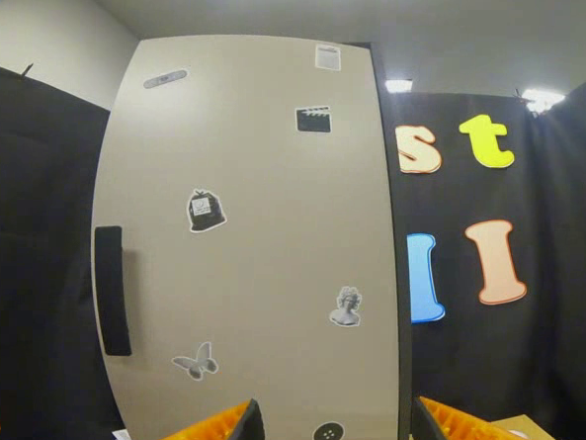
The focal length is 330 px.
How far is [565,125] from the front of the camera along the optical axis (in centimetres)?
71.5

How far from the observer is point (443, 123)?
3.231ft

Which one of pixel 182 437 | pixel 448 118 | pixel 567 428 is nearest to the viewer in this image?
pixel 182 437

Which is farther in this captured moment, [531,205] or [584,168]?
[531,205]

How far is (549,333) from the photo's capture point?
2.141ft

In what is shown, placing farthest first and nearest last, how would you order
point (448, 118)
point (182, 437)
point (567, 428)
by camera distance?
point (448, 118) → point (567, 428) → point (182, 437)

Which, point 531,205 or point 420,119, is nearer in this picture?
point 531,205

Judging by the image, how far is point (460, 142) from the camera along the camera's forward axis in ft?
3.09

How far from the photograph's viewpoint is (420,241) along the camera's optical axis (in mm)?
863

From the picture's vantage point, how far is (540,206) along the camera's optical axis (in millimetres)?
794

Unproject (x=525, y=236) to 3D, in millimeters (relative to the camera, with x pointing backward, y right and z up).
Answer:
(-777, 705, -34)

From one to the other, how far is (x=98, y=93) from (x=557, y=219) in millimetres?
2791

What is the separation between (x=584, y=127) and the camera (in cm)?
62.5

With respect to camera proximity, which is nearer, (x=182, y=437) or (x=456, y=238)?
(x=182, y=437)

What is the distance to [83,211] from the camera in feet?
3.64

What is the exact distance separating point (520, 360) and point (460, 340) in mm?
219

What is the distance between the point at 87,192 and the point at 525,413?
186.3 cm

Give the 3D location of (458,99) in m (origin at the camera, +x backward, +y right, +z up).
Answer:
(-1.007, 0.598, 0.549)

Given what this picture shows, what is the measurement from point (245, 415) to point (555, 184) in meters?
1.11

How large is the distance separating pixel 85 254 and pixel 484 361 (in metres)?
1.45

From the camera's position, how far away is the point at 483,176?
2.895 ft

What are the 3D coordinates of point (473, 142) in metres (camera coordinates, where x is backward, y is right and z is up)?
(-0.932, 0.604, 0.325)

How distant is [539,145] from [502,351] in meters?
0.82
